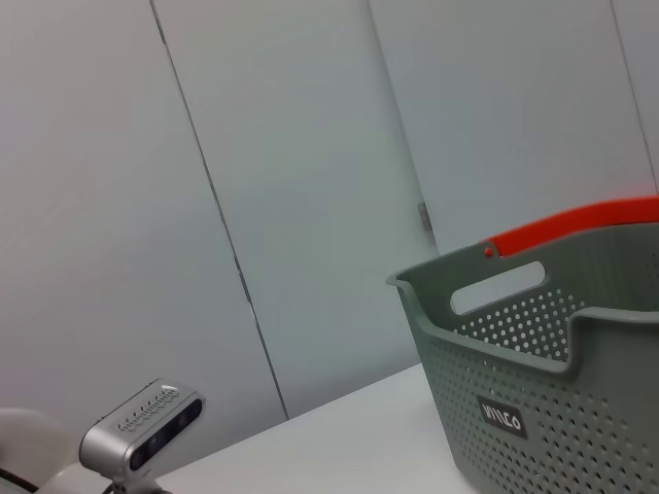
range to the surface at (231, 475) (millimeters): 750
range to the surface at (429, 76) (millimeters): 851
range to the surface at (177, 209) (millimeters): 891
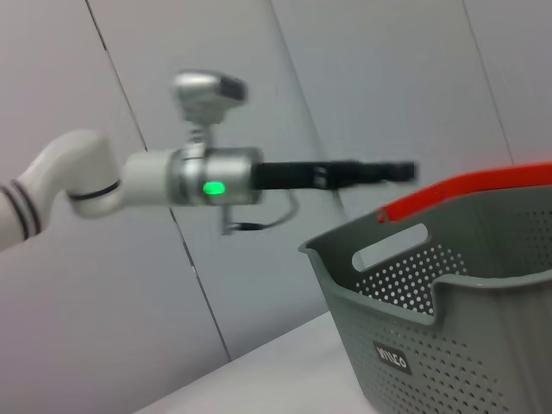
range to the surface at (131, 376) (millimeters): 910
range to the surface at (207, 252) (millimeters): 937
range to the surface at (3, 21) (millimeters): 851
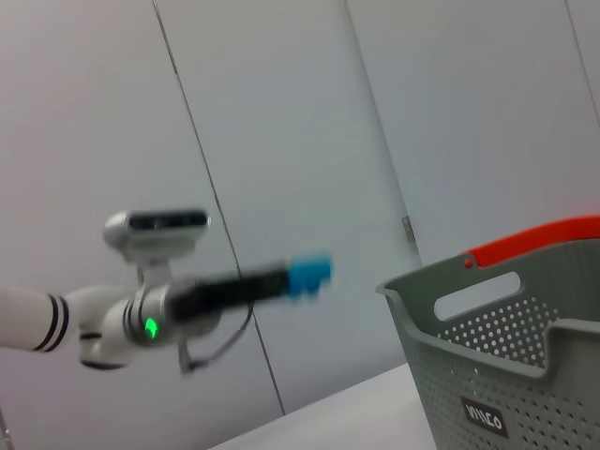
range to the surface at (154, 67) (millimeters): 904
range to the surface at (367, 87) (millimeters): 966
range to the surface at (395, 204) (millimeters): 972
